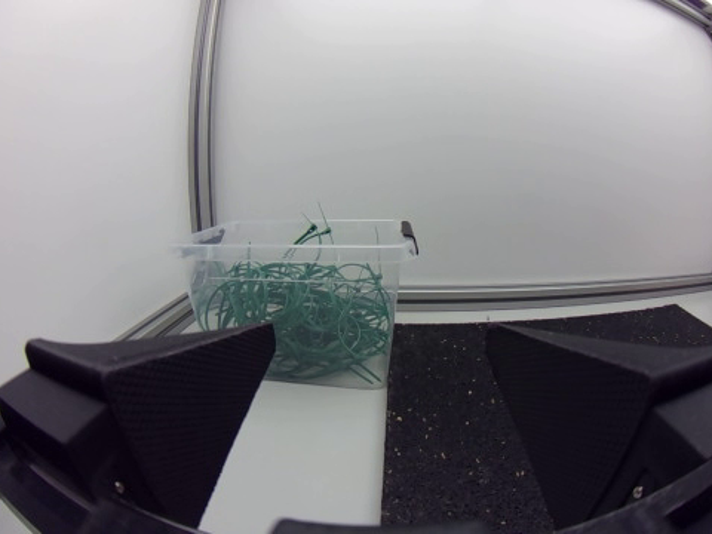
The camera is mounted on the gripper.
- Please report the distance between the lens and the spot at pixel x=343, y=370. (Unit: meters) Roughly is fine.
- 0.38 meters, roughly.
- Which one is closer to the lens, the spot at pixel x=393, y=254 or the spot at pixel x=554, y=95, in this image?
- The spot at pixel x=393, y=254 is closer to the camera.
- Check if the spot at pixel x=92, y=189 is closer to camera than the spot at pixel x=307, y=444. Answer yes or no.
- no
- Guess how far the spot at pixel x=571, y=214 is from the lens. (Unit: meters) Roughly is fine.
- 0.57 meters from the camera.
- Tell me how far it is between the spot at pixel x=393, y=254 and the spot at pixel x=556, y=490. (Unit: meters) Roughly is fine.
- Straight line: 0.26 meters.
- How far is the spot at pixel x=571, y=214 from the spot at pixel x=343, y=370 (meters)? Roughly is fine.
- About 0.53 meters, straight-line.
